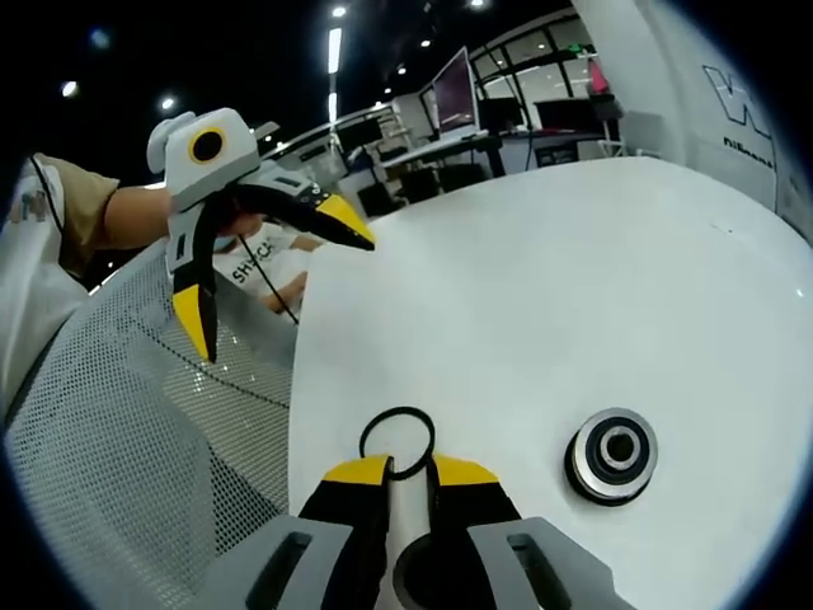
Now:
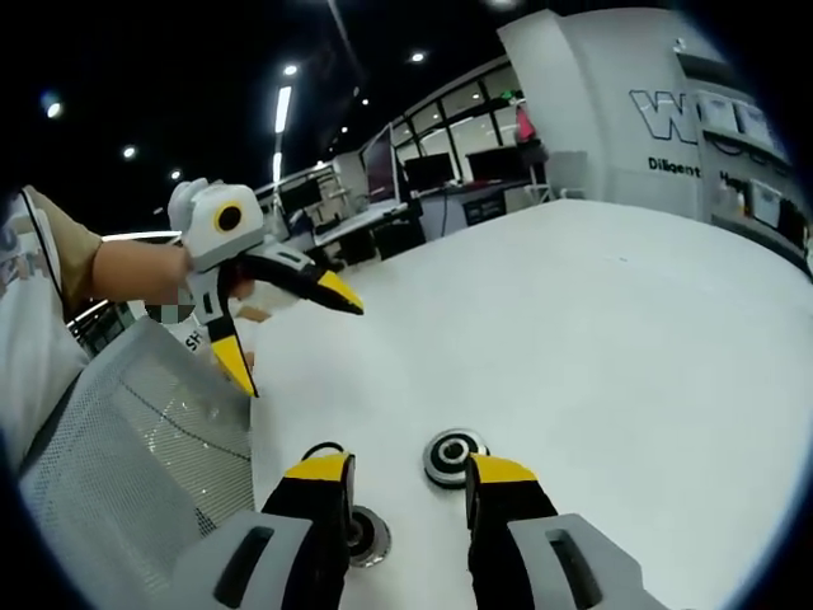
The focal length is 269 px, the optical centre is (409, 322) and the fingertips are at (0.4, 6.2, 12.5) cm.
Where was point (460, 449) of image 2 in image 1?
[630, 443]
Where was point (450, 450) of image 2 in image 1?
[615, 444]
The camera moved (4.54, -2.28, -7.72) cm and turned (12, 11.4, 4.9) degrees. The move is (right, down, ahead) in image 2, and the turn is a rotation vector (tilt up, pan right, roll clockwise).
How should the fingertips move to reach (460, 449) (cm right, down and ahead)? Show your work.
Match in image 1: (630, 443)
Lens distortion: too large to triangulate
Depth: about 15.6 cm
Right of the camera: about 3.2 cm
Down from the camera: about 8.1 cm
Offset = (right, down, depth) - fingertips = (3.2, 8.1, 15.6) - (0.4, 6.2, 12.5) = (2.8, 1.9, 3.1) cm
Between the fingers? no
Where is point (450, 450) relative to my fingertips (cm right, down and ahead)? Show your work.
Match in image 1: (615, 444)
Lens distortion: too large to triangulate
Depth: about 15.8 cm
Right of the camera: about 2.6 cm
Down from the camera: about 8.2 cm
Offset = (right, down, depth) - fingertips = (2.6, 8.2, 15.8) - (0.4, 6.2, 12.5) = (2.2, 2.0, 3.3) cm
Between the fingers? no
